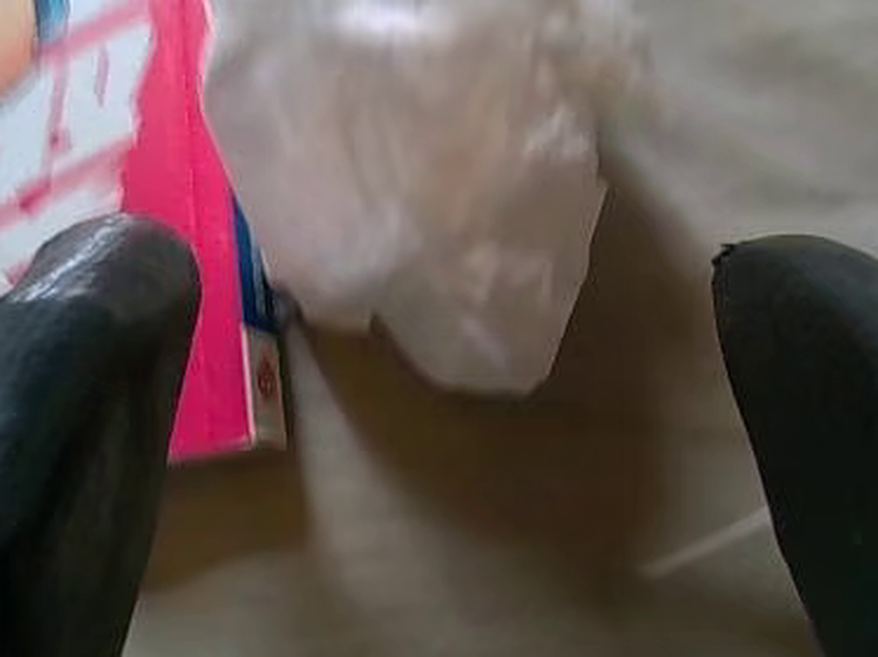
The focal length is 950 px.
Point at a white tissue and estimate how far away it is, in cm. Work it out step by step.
Pixel: (412, 73)
Opposite edges: (208, 61), (597, 170)
Apparent span = sqrt((597 - 208)^2 + (170 - 61)^2) = 404 px
True span ≈ 5.5 cm
Distance = focal length * true span / apparent span = 950 * 5.5 / 404 = 12.9 cm
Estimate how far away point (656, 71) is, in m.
0.161
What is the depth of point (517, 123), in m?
0.128
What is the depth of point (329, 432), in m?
0.144
